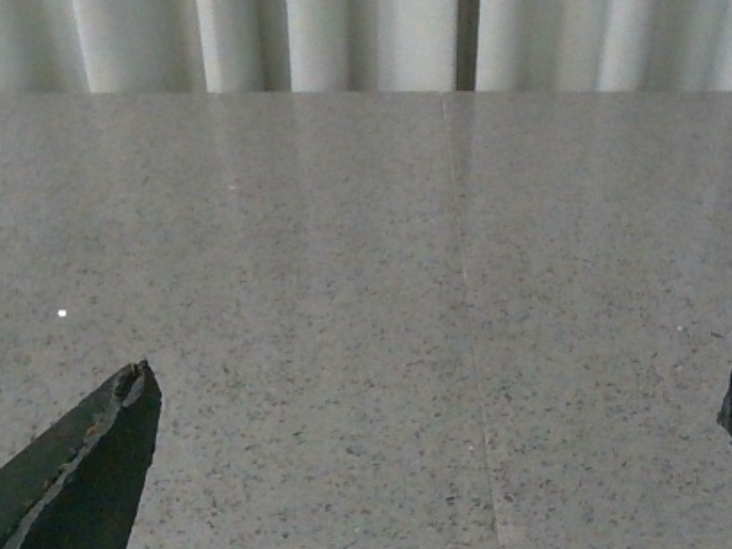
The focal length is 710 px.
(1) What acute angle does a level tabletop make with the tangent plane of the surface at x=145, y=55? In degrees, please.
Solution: 89°
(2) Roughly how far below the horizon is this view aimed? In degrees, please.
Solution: 34°
